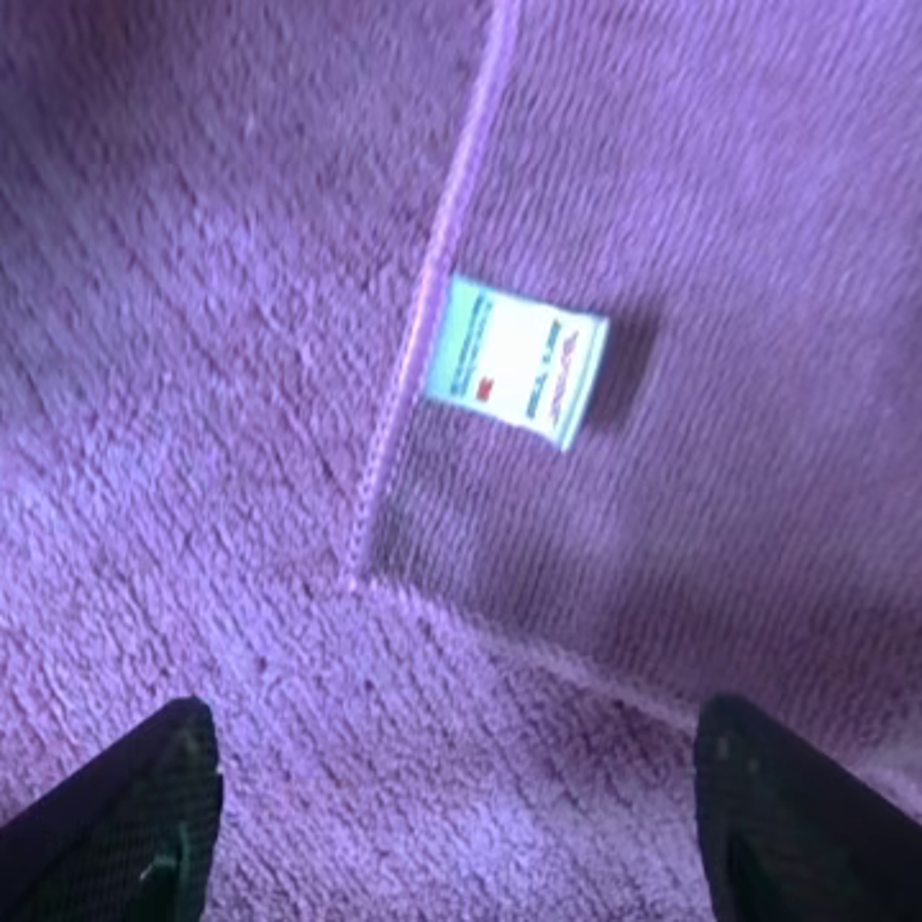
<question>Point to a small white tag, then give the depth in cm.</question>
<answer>column 526, row 362, 14.9 centimeters</answer>
